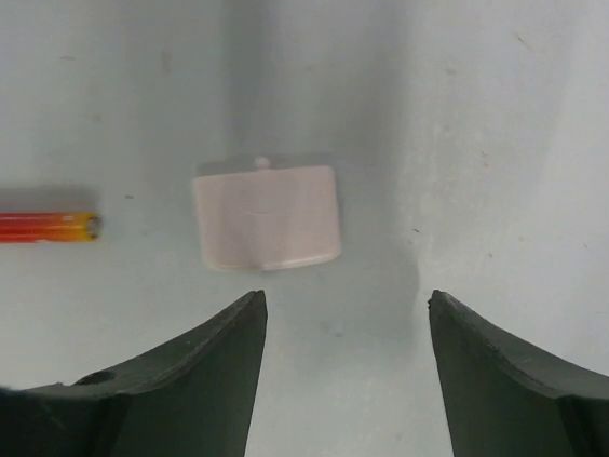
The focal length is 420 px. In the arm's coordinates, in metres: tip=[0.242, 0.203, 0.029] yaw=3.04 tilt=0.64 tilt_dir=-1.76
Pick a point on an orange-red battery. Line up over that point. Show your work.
Orange-red battery: pixel (19, 228)
Where the gripper would land: (345, 288)
Error right in the image: about -0.108 m
Error up in the image: about 0.028 m
Image right, in the arm's axes = (cos(yaw), sin(yaw)) = (cos(3.04), sin(3.04)) = (-0.995, 0.101)
Image up, in the arm's axes = (-sin(yaw), cos(yaw)) = (-0.101, -0.995)
Move = error right * image right + error up * image up = -0.108 * (-0.995, 0.101) + 0.028 * (-0.101, -0.995) = (0.105, -0.039) m
Goal = tip + move = (0.242, 0.203) + (0.105, -0.039) = (0.347, 0.164) m
Length of the move = sqrt(0.105^2 + (-0.039)^2) = 0.112 m
Lined up to begin with (within 0.02 m)? 0.112 >= 0.02, so no
